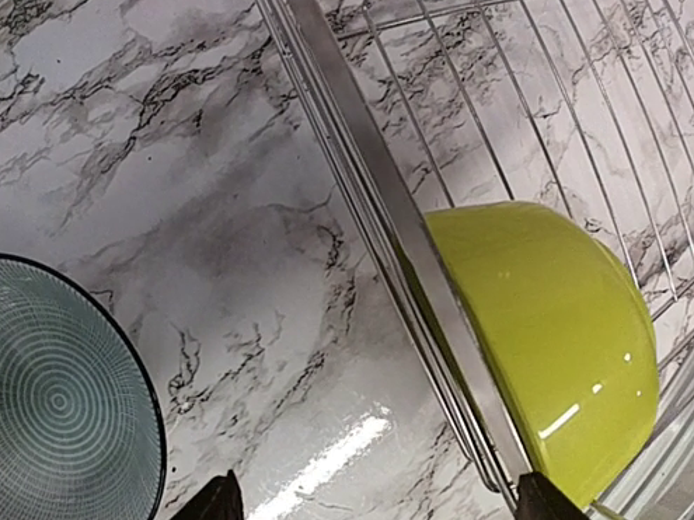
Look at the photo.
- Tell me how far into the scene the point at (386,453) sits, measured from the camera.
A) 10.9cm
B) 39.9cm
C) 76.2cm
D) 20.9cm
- D) 20.9cm
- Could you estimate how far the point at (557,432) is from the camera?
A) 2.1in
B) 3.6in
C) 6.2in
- B) 3.6in
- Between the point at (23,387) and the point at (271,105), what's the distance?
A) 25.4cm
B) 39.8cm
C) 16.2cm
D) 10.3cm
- C) 16.2cm
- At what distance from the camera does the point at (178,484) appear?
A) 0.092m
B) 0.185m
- B) 0.185m
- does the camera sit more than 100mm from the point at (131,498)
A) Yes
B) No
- A) Yes
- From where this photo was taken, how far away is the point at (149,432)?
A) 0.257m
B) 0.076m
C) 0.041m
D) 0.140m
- D) 0.140m
